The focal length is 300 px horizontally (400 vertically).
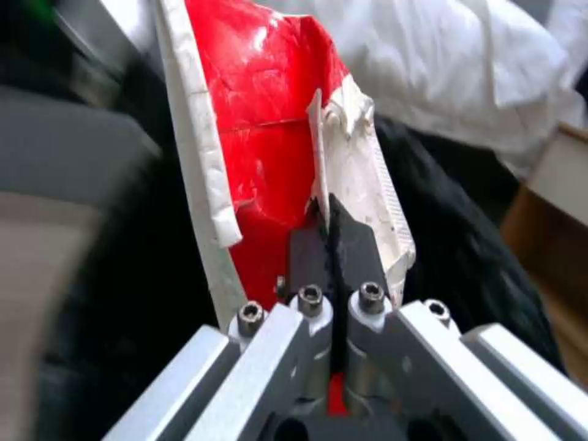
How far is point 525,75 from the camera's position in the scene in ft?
2.35

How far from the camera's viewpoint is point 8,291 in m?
0.44

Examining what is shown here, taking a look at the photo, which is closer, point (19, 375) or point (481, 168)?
point (19, 375)

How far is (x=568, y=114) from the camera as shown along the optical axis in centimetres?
83.9

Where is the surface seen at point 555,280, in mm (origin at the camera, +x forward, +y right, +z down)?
(1056, 935, 158)

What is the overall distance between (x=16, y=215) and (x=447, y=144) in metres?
1.07

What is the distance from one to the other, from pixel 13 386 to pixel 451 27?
92.0 cm

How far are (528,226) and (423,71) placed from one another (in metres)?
0.74

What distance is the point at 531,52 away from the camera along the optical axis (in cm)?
68.9

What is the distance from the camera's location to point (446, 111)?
79.4 centimetres

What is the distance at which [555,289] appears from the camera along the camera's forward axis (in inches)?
39.86

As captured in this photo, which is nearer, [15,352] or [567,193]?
[15,352]

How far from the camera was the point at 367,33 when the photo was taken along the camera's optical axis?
0.60 m

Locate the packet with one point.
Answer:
(269, 140)

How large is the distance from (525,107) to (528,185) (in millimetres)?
222

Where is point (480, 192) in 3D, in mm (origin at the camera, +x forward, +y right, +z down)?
(1104, 694, -82)

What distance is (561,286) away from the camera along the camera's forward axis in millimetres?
1026

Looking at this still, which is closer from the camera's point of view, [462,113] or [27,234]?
[27,234]
